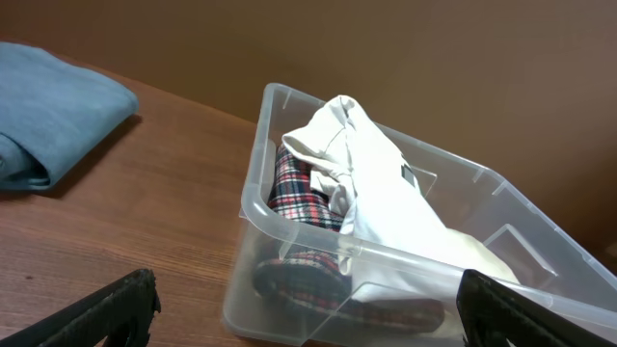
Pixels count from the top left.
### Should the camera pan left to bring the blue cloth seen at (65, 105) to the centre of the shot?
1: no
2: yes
2

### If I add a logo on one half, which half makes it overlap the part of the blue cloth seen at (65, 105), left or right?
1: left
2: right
1

